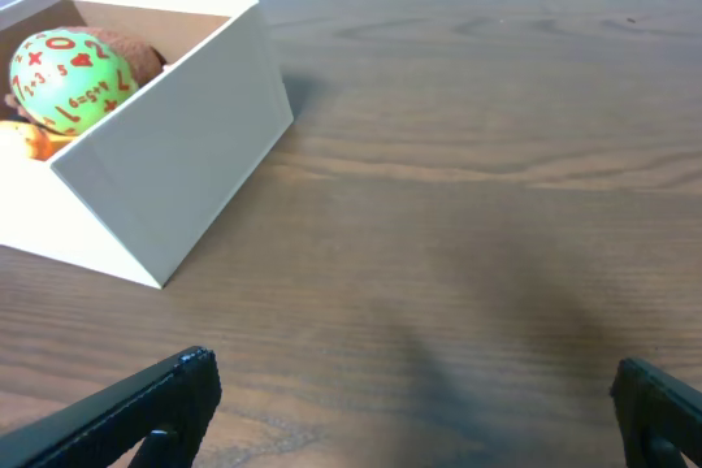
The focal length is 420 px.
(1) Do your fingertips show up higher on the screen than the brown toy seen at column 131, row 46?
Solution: No.
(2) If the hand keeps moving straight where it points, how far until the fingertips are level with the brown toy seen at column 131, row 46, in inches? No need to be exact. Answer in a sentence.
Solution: Looking down the gripper's axis, the fingertips are behind the brown toy seen at column 131, row 46 by 11 inches.
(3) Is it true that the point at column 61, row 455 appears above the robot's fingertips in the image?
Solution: No.
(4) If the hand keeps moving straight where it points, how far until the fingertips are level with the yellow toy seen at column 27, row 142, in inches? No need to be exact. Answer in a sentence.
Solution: Looking down the gripper's axis, the fingertips are behind the yellow toy seen at column 27, row 142 by 6 inches.
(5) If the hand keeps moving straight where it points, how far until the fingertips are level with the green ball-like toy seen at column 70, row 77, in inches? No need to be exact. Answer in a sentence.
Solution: Looking down the gripper's axis, the fingertips are behind the green ball-like toy seen at column 70, row 77 by 8 inches.
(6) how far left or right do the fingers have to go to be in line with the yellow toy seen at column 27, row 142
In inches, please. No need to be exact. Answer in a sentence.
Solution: In the left-right direction, the yellow toy seen at column 27, row 142 is displaced from the claw by 9 inches to the left.
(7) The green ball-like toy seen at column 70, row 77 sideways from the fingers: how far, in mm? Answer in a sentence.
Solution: The sideways correction needed to align the end effector with the green ball-like toy seen at column 70, row 77 is 205 millimetres to the left.
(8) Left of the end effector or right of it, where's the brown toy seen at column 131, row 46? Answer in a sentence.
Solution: To bring the tool in line with the brown toy seen at column 131, row 46, nudge it left.
